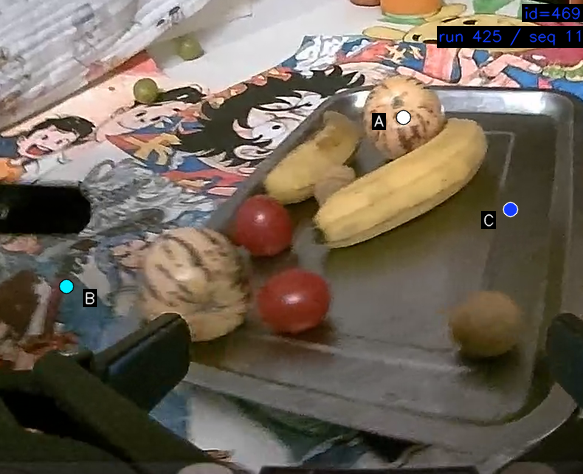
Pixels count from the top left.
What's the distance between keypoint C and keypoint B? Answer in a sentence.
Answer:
It comes to 248 mm.
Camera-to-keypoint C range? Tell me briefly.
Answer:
Roughly 285 mm from the viewpoint.
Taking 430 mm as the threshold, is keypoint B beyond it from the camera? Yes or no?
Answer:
No.
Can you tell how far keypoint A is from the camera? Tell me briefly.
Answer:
Estimated at 323 mm.
